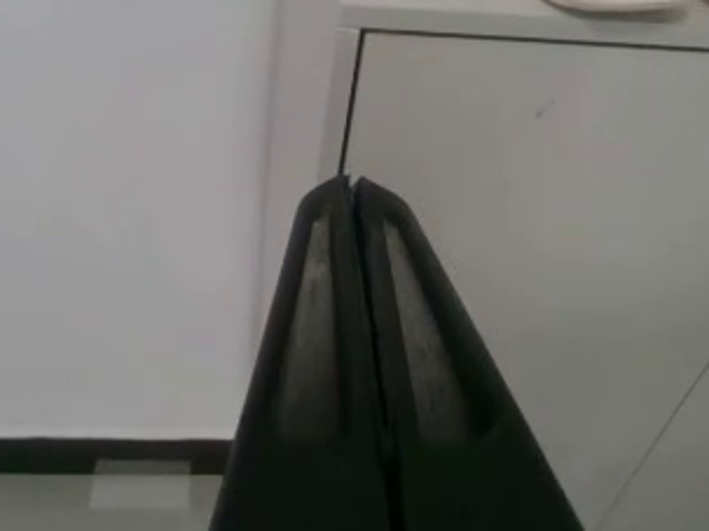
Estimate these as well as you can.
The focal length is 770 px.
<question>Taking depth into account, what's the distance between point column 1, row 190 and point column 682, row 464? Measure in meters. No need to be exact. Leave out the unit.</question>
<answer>0.48</answer>
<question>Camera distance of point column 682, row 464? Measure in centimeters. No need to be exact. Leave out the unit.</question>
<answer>47</answer>
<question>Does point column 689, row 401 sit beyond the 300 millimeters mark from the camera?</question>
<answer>Yes.</answer>
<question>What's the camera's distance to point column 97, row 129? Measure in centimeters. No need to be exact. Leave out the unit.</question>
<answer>52</answer>
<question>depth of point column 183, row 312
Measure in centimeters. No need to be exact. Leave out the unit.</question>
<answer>64</answer>
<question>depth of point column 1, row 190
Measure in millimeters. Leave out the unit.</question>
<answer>537</answer>
